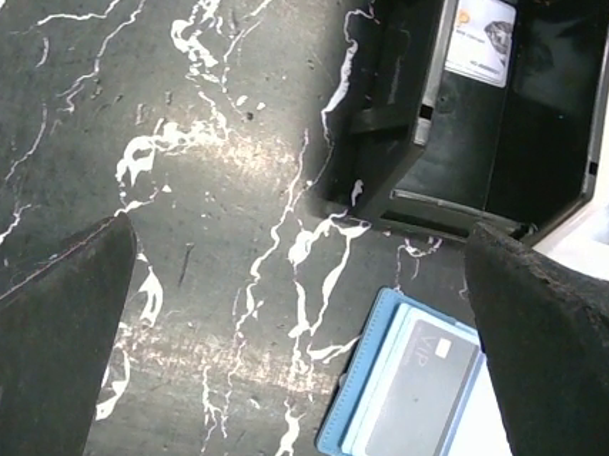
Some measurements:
Q1. Right or left: which way to slide the gripper toward the thin silver-grey plastic card?
A1. right

Q2. How far ahead of your fingertips is the thin silver-grey plastic card, counting only the way the gripper faces? Measure in millimeters. Roughly is fine.
A2. ~18 millimeters

